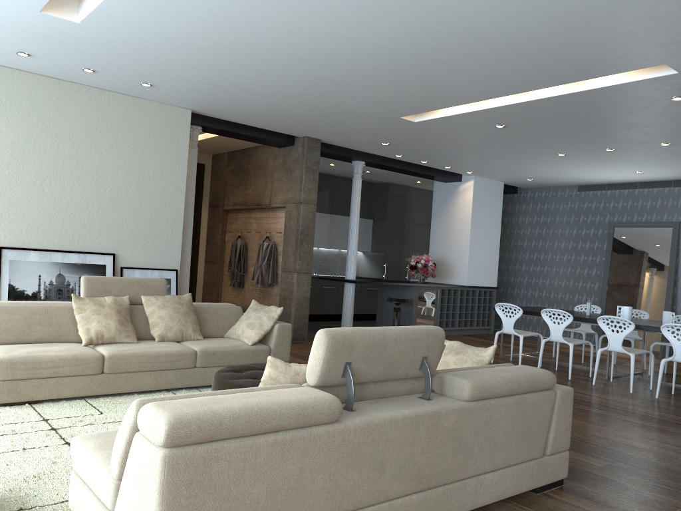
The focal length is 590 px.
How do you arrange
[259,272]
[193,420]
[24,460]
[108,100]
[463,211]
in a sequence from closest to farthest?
[193,420] → [24,460] → [108,100] → [259,272] → [463,211]

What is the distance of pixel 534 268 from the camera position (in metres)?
11.9

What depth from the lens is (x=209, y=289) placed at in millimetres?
10547

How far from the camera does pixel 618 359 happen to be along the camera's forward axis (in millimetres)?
9235

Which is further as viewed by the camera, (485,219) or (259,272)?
(485,219)

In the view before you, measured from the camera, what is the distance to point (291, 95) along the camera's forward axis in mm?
6423

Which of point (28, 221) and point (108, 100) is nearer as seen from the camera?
point (28, 221)

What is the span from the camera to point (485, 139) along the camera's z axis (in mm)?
7898

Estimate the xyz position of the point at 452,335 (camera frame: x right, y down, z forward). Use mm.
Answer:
(2071, 1481, 10902)

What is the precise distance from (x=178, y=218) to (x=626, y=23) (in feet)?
17.4

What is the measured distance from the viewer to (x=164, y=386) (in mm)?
5001

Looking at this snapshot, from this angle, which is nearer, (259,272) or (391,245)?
(259,272)

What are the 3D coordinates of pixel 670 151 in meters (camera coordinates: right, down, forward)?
(4.38, -1.38, 7.84)

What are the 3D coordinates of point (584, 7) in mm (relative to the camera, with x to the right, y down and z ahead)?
(1586, -1611, 3836)

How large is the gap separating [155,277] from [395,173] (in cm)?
578

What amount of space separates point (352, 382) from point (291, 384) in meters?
0.26

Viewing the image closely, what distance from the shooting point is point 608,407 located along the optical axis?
18.8 feet

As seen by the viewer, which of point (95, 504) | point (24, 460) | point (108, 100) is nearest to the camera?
point (95, 504)

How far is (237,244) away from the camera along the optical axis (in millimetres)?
10011

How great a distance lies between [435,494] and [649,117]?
17.1 ft

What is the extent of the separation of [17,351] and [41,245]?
2249 mm

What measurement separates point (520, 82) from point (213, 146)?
5808 millimetres

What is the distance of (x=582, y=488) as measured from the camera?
350cm
